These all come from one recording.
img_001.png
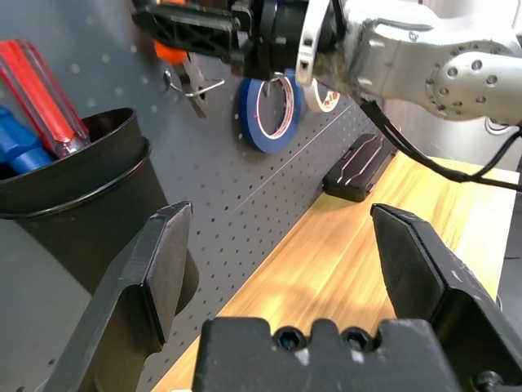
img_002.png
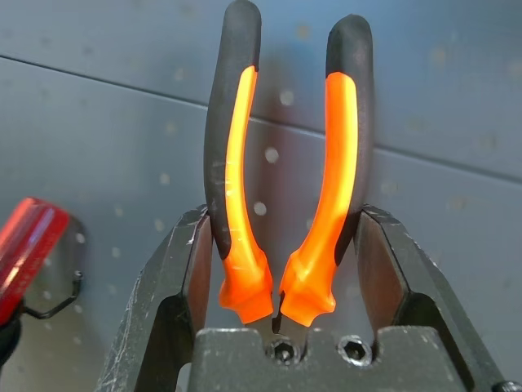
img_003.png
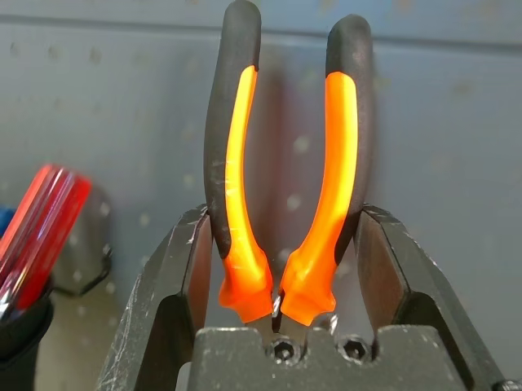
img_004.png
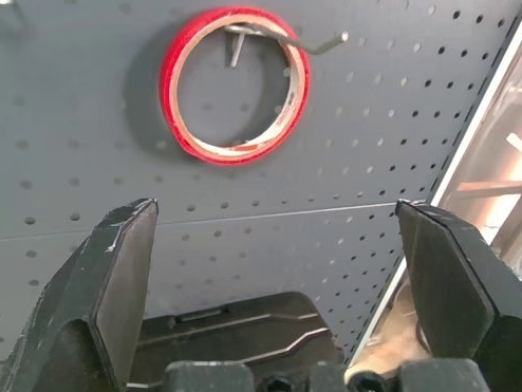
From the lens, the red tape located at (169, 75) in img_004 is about 22 cm away.
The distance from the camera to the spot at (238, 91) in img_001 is 36 cm.
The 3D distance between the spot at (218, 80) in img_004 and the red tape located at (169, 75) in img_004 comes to 4 cm.
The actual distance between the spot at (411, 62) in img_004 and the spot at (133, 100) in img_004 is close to 20 cm.
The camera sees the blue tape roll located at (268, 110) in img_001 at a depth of 41 cm.
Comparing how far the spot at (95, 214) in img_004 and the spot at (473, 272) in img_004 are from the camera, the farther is the spot at (95, 214) in img_004.
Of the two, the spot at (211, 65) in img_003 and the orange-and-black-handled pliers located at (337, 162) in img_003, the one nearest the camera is the orange-and-black-handled pliers located at (337, 162) in img_003.
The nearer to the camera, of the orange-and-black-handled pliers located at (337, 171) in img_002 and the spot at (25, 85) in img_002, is the orange-and-black-handled pliers located at (337, 171) in img_002.
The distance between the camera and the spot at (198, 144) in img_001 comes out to 33 cm.
